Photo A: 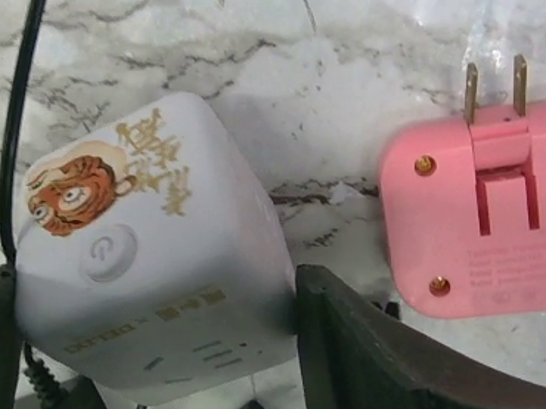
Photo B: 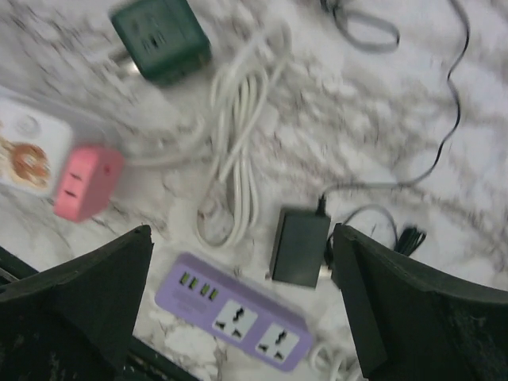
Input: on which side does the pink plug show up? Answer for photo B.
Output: left
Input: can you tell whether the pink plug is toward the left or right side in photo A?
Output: right
